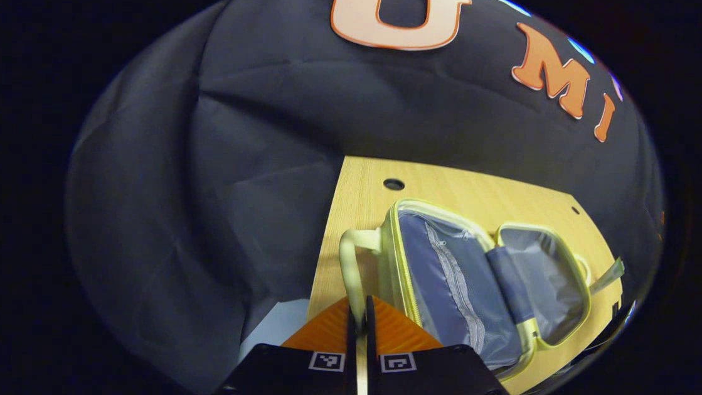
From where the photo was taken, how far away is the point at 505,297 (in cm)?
20.4

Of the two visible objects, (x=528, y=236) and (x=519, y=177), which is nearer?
(x=528, y=236)

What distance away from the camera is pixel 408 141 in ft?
1.833

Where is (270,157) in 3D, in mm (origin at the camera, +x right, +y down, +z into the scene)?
(-237, -137, 550)

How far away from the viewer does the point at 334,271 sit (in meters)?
0.293

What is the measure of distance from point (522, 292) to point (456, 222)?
19.1 cm

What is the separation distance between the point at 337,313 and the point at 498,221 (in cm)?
52.9

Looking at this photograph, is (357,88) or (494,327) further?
(357,88)

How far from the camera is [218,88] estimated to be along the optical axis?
38.1 centimetres

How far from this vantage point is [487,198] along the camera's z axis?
1.694 ft

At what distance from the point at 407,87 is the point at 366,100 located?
114 mm

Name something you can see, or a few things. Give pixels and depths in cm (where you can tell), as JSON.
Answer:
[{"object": "small clear-green skin care tube", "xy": [608, 277]}, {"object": "wooden table", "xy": [363, 190], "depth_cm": 49.8}, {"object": "pale yellow-green suitcase", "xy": [463, 284], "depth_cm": 24.0}]

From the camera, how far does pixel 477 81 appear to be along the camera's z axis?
0.366 m

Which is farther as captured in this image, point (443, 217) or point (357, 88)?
point (357, 88)

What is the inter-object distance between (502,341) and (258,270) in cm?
80.1

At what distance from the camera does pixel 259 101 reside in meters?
0.444

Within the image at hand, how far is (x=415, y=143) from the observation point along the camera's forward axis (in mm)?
562

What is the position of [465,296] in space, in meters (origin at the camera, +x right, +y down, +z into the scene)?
(0.166, 0.160, 0.223)
